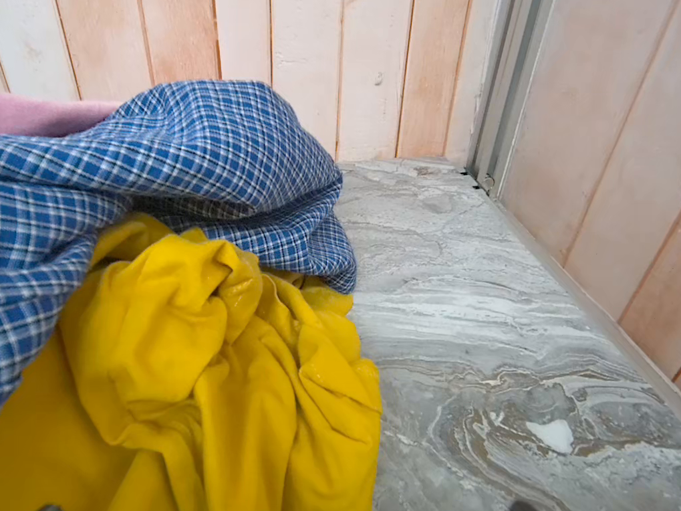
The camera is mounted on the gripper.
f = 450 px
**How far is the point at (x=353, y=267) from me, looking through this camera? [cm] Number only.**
29

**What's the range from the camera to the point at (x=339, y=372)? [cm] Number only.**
19

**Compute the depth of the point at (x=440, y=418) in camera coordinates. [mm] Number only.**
234

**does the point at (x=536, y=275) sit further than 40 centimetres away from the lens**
no

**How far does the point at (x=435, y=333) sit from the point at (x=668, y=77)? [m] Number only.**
0.21

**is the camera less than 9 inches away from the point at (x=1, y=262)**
yes

